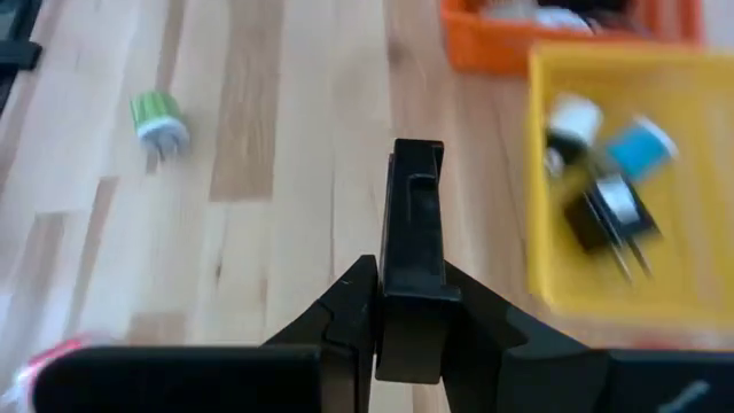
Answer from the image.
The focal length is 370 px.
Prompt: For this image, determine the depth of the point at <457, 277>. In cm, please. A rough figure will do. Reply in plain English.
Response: Close to 9 centimeters.

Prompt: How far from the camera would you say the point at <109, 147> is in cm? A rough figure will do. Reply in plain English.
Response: 29 centimeters, roughly.

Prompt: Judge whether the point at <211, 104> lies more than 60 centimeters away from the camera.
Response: no

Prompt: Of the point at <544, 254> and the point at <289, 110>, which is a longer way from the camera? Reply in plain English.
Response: Farther: the point at <289, 110>

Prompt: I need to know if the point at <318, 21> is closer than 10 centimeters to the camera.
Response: no

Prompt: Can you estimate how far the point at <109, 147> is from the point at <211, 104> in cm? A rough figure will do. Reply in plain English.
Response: Somewhere around 8 centimeters.

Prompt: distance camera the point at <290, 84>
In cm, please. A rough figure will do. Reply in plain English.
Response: Approximately 29 centimeters.

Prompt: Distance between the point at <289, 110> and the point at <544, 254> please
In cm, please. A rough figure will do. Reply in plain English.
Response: Straight line: 20 centimeters.

